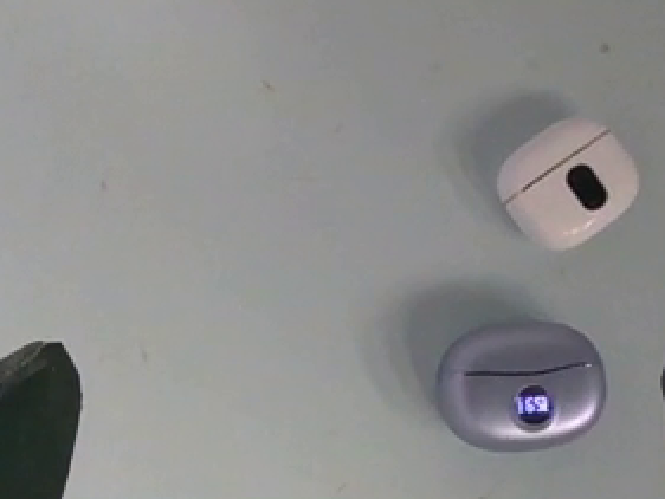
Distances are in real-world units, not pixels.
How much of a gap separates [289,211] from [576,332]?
122 mm

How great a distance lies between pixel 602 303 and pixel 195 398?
16.6 cm

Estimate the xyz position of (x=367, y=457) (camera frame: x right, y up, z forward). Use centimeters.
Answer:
(1.4, -7.9, 38.8)

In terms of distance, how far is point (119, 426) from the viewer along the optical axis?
15.09 inches

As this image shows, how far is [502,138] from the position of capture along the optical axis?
0.419m

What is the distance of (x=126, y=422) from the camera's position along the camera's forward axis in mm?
384

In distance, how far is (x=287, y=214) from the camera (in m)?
0.405

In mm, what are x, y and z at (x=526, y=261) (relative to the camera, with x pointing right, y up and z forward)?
(79, -5, 409)

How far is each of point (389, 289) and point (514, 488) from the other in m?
0.091

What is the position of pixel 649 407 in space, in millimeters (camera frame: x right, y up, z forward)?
(127, -63, 401)

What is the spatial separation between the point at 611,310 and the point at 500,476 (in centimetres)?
8.1

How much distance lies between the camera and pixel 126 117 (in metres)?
0.408

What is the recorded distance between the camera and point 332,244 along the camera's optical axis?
1.326 ft

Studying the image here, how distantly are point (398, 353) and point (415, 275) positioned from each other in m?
0.032

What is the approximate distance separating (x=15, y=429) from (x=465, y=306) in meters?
0.291

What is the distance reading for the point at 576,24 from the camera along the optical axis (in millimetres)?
433

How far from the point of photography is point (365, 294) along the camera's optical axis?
0.401m

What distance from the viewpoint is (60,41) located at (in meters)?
0.412
